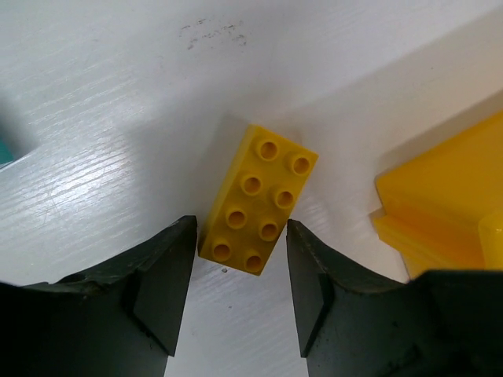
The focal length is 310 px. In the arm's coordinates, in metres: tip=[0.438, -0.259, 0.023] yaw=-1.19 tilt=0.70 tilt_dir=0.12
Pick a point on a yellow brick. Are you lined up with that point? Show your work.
Yellow brick: at (258, 199)
Going straight down, the gripper lands at: (238, 225)
Gap right in the picture ≈ 0.006 m
Gap up in the picture ≈ 0.016 m
Picture right, in the arm's axes = (cos(yaw), sin(yaw)) = (cos(-1.19), sin(-1.19)) = (0.372, -0.928)
Picture up, in the arm's axes = (-sin(yaw), cos(yaw)) = (0.928, 0.372)
Move = gap right × picture right + gap up × picture up = 0.006 × (0.372, -0.928) + 0.016 × (0.928, 0.372) = (0.017, 0.000) m
New position = tip + move = (0.438, -0.259) + (0.017, 0.000) = (0.455, -0.259) m
Length of the move = √(0.017² + 0.000²) = 0.017 m
Lined up (within 0.02 m)? 0.017 < 0.02, so yes
